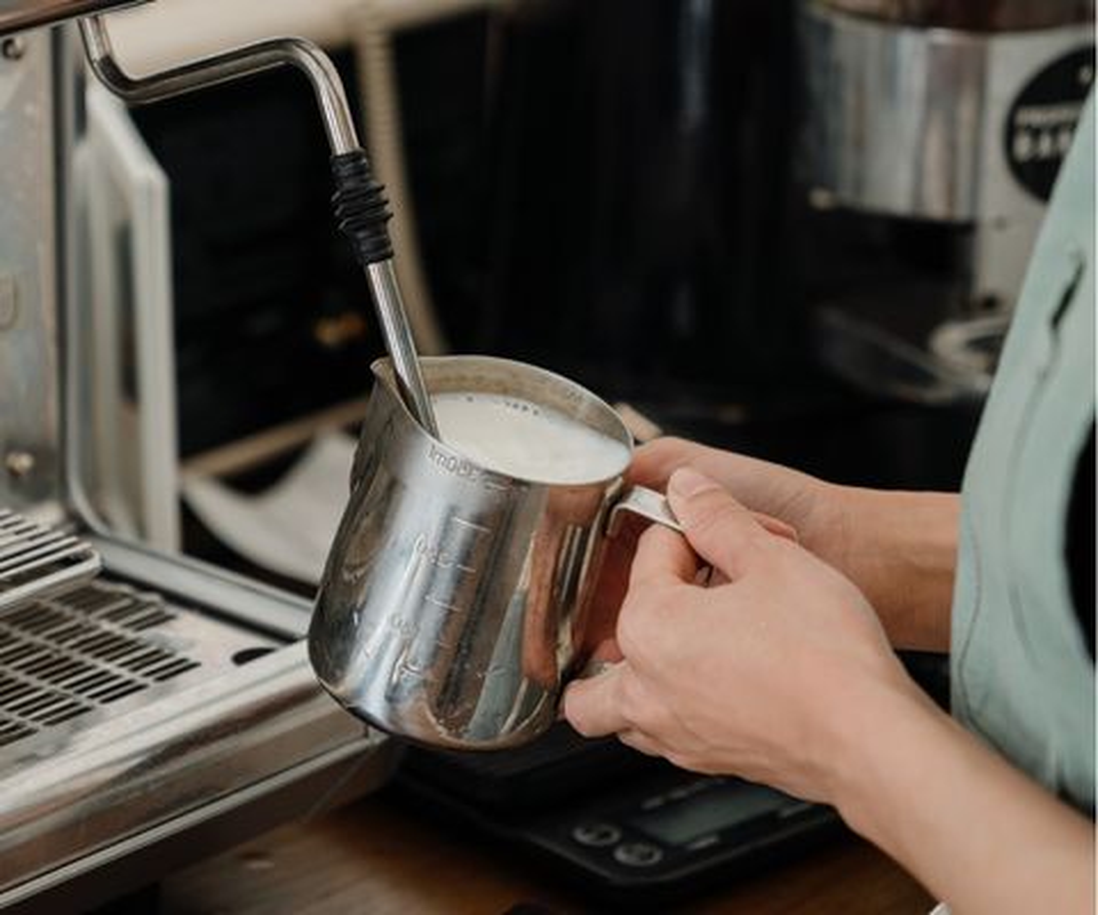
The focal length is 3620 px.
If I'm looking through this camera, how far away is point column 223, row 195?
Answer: 67.9 in
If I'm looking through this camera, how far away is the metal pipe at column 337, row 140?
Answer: 43.1 in
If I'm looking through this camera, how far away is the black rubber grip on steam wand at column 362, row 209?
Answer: 42.9 in
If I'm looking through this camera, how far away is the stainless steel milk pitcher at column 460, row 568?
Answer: 42.4 in
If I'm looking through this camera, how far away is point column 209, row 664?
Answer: 49.2 in
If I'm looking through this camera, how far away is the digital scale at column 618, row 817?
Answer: 52.5 in
